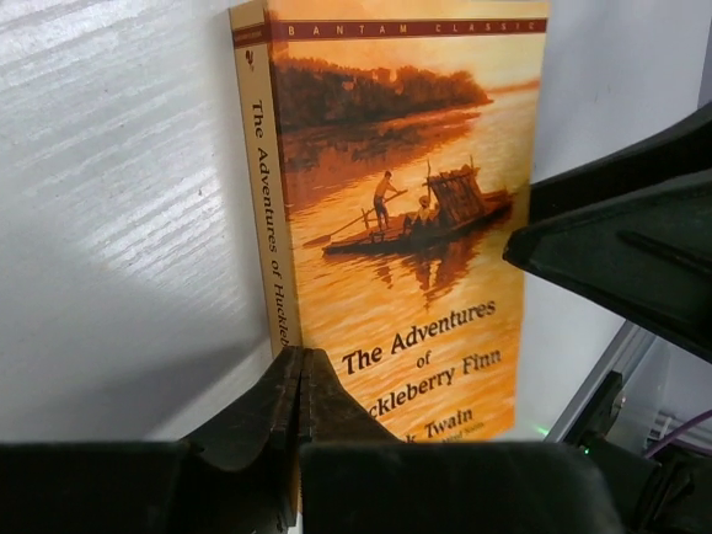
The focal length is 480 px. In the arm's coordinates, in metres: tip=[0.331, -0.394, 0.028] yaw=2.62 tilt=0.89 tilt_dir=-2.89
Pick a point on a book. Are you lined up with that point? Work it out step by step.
Book: pixel (390, 111)
Where the gripper would land if lowered straight down: (277, 342)
Gap right in the image ~ 0.026 m
Gap up in the image ~ 0.070 m
Image right, in the arm's axes = (cos(yaw), sin(yaw)) = (cos(2.62), sin(2.62)) = (-0.867, 0.498)
Image up, in the arm's axes = (-sin(yaw), cos(yaw)) = (-0.498, -0.867)
Move = gap right * image right + gap up * image up = 0.026 * (-0.867, 0.498) + 0.070 * (-0.498, -0.867) = (-0.057, -0.048) m
Target = tip + move = (0.331, -0.394) + (-0.057, -0.048) = (0.274, -0.442) m
Distance to move = sqrt((-0.057)**2 + (-0.048)**2) = 0.075 m
Lined up (within 0.02 m)? 0.075 >= 0.02, so no
